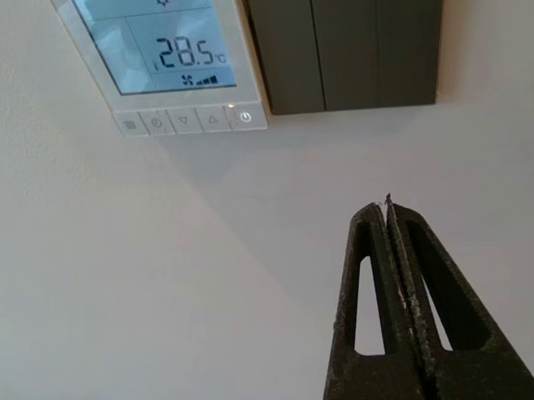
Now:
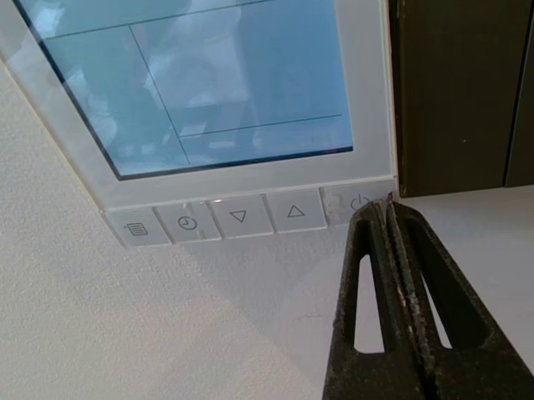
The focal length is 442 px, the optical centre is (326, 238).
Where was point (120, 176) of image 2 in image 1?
[121, 93]
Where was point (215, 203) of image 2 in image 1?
[170, 111]
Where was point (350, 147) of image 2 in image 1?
[235, 84]
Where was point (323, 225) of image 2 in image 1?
[228, 128]
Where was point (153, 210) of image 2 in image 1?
[138, 113]
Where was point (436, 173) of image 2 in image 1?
[283, 97]
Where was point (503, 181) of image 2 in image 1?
[319, 104]
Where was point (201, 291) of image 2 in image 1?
[168, 168]
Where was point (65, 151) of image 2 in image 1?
[92, 73]
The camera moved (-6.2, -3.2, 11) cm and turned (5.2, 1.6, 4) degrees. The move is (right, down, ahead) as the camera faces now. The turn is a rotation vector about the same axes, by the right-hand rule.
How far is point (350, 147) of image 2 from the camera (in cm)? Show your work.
Match in image 1: (235, 84)
Lens distortion: small
Without the rotation = (235, 84) rotated by (-5.2, -1.6, -4) degrees = (216, 134)
Shift in x = 216 − 350 = -134 px
Pixels from centre = 216 − 326 = -110 px
Depth = (focal length × move right − pixels from centre × move ahead) / shift = (442 × (-6.2) − (-110) × 11) / (-134) = (-2740.4 − (-1210)) / (-134) = -1530.4 / (-134) = 11.4 cm
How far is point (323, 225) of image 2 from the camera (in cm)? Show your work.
Match in image 1: (228, 128)
Lens distortion: small
Without the rotation = (228, 128) rotated by (-5.2, -1.6, -4) degrees = (211, 177)
Shift in x = 211 − 323 = -112 px
Pixels from centre = 211 − 326 = -115 px
Depth = (focal length × move right − pixels from centre × move ahead) / shift = (442 × (-6.2) − (-115) × 11) / (-112) = (-2740.4 − (-1265)) / (-112) = -1475.4 / (-112) = 13.2 cm
